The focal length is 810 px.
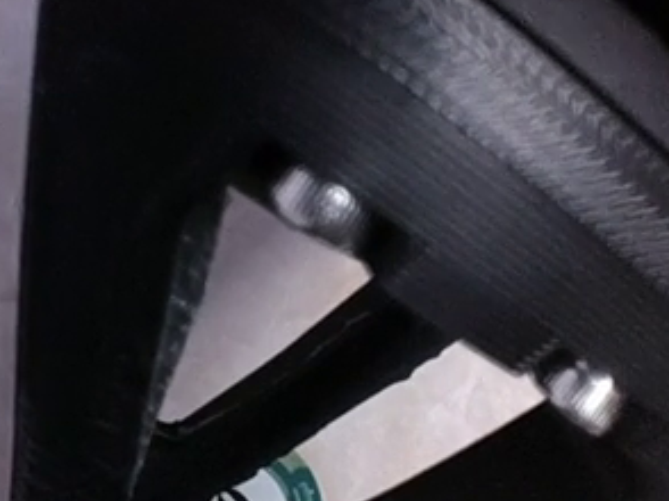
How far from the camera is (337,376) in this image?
105 mm

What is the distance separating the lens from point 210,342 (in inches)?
6.58

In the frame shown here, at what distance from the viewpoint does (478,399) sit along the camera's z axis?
169 mm

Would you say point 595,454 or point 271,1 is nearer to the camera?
point 271,1

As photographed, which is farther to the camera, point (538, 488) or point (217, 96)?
point (538, 488)

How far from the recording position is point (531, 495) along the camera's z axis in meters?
0.06

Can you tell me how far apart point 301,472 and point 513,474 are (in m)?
0.10

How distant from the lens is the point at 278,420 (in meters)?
0.11

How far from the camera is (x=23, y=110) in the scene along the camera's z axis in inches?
6.84

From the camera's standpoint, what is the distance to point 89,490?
5.8 centimetres

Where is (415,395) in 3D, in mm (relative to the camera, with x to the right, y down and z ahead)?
(17, 30, 168)

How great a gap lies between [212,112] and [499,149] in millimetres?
14

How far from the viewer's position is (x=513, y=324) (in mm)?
46

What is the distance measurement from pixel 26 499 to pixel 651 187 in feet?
0.17

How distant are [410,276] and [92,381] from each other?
2.3 centimetres

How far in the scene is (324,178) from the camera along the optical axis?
0.137 feet

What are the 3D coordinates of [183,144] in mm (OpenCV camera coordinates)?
(-8, -6, 42)

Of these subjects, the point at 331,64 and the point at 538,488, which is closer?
the point at 331,64

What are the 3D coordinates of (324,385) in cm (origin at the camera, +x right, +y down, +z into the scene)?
(-0.1, 1.8, 10.5)
